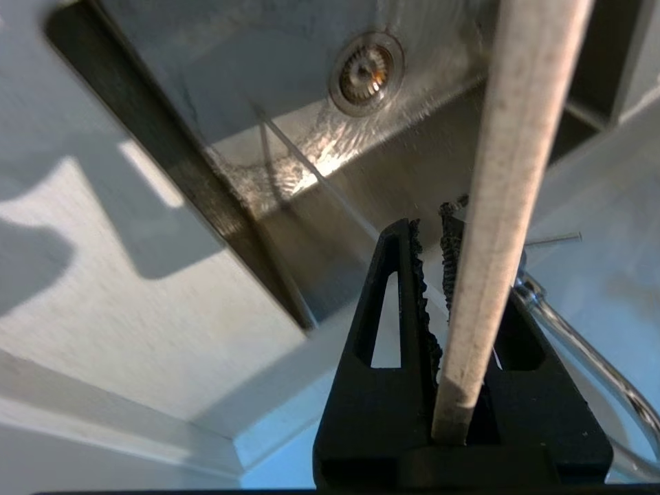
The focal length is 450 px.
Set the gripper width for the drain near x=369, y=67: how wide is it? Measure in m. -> 0.123 metres
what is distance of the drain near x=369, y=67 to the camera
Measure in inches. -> 24.9 inches
